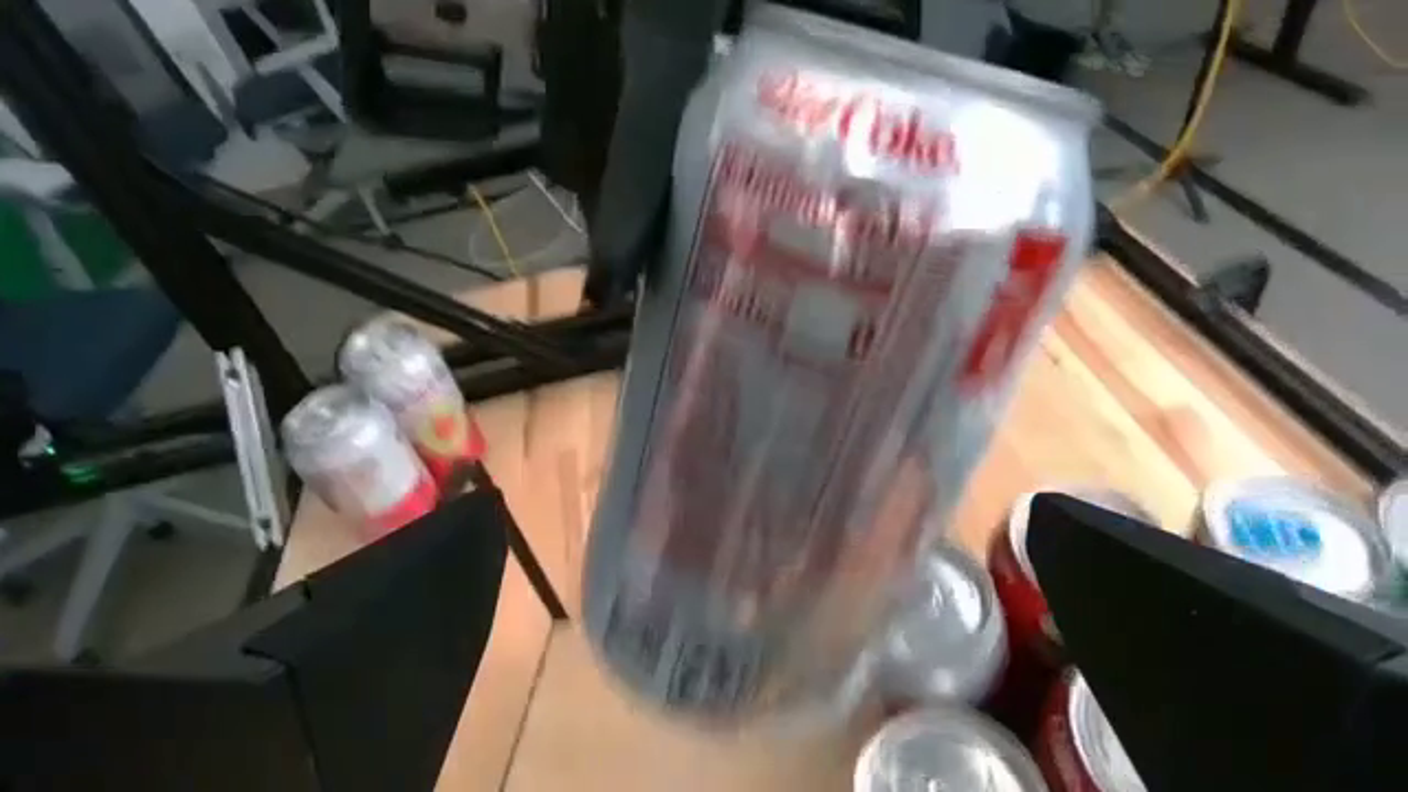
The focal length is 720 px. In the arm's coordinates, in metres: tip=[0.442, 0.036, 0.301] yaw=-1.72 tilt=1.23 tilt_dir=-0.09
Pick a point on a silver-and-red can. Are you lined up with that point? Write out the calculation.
Silver-and-red can: pixel (1083, 757)
Going straight down, the gripper lands: below the image
Offset right in the image ≈ 0.072 m
Offset up in the image ≈ 0.018 m
Image right, in the arm's axes = (cos(yaw), sin(yaw)) = (cos(-1.72), sin(-1.72)) = (-0.149, -0.989)
Image up, in the arm's axes = (-sin(yaw), cos(yaw)) = (0.989, -0.149)
Move = offset right × image right + offset up × image up = 0.072 × (-0.149, -0.989) + 0.018 × (0.989, -0.149) = (0.007, -0.074) m
Target = tip + move = (0.442, 0.036) + (0.007, -0.074) = (0.449, -0.038) m
Distance to move = √(0.007² + (-0.074)²) = 0.074 m
Lined up (within 0.02 m)? 0.074 ≥ 0.02, so no
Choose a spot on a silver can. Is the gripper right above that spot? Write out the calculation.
Silver can: pixel (1272, 518)
Going straight down, the gripper lands: below the image
Offset right in the image ≈ 0.155 m
Offset up in the image ≈ 0.083 m
Image right, in the arm's axes = (cos(yaw), sin(yaw)) = (cos(-1.72), sin(-1.72)) = (-0.149, -0.989)
Image up, in the arm's axes = (-sin(yaw), cos(yaw)) = (0.989, -0.149)
Move = offset right × image right + offset up × image up = 0.155 × (-0.149, -0.989) + 0.083 × (0.989, -0.149) = (0.059, -0.166) m
Target = tip + move = (0.442, 0.036) + (0.059, -0.166) = (0.501, -0.130) m
Distance to move = √(0.059² + (-0.166)²) = 0.176 m
Lined up (within 0.02 m)? 0.176 ≥ 0.02, so no
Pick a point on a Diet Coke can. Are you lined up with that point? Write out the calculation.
Diet Coke can: pixel (392, 366)
Going straight down, the gripper lands: below the image
Offset right in the image ≈ -0.264 m
Offset up in the image ≈ 0.310 m
Image right, in the arm's axes = (cos(yaw), sin(yaw)) = (cos(-1.72), sin(-1.72)) = (-0.149, -0.989)
Image up, in the arm's axes = (-sin(yaw), cos(yaw)) = (0.989, -0.149)
Move = offset right × image right + offset up × image up = -0.264 × (-0.149, -0.989) + 0.310 × (0.989, -0.149) = (0.346, 0.215) m
Target = tip + move = (0.442, 0.036) + (0.346, 0.215) = (0.788, 0.251) m
Distance to move = √(0.346² + 0.215²) = 0.407 m
Lined up (within 0.02 m)? 0.407 ≥ 0.02, so no
